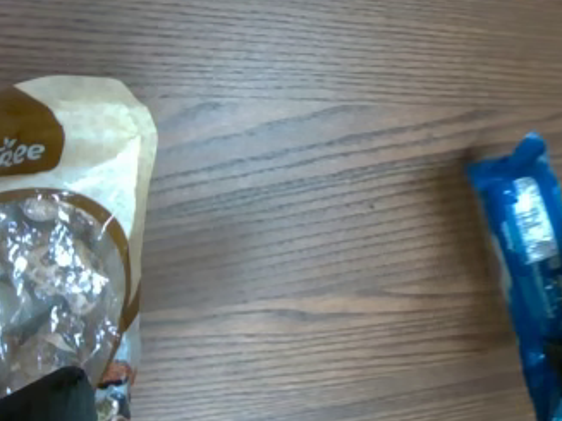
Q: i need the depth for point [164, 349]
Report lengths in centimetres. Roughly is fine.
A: That's 34 cm.
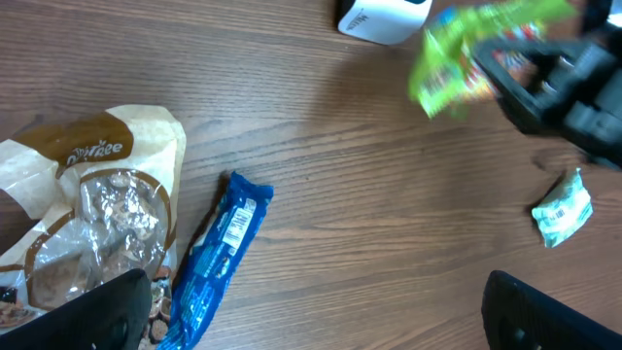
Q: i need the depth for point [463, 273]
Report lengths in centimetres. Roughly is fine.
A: That's 47 cm.
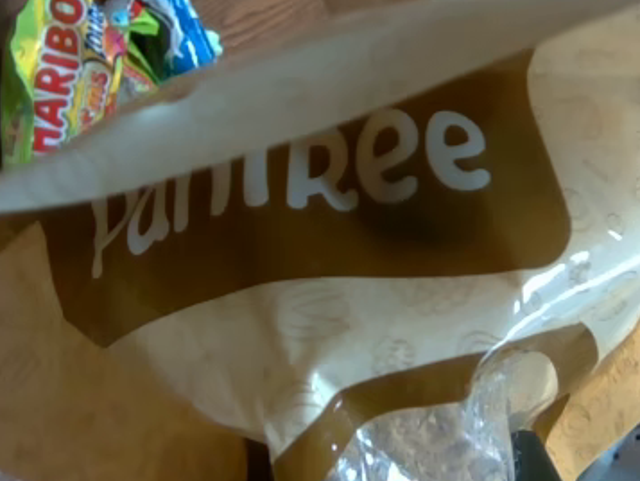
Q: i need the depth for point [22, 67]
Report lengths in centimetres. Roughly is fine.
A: That's 40 cm.
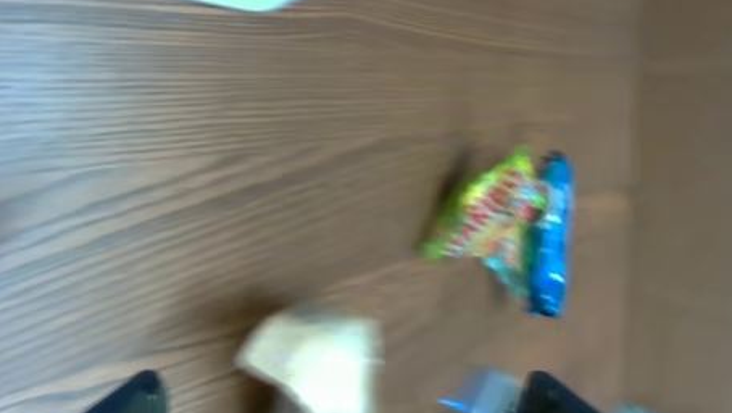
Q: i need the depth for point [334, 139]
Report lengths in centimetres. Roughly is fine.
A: That's 43 cm.
